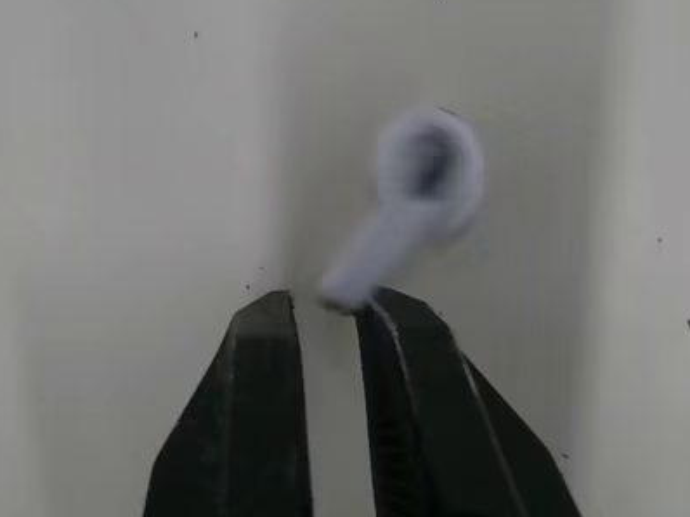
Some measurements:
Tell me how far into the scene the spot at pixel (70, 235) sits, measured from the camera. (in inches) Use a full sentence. The distance from the camera to the spot at pixel (70, 235) is 3.9 inches.
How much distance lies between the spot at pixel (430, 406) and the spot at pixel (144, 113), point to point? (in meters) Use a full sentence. Between the spot at pixel (430, 406) and the spot at pixel (144, 113), the distance is 0.058 meters.
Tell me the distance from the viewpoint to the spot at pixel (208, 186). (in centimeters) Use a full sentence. The z-distance from the camera to the spot at pixel (208, 186) is 9.9 centimeters.
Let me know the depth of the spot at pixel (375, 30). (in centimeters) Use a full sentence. The depth of the spot at pixel (375, 30) is 9.4 centimeters.
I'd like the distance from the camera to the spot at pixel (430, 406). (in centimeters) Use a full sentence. The distance from the camera to the spot at pixel (430, 406) is 7.0 centimeters.
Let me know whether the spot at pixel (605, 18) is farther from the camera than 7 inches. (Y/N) N
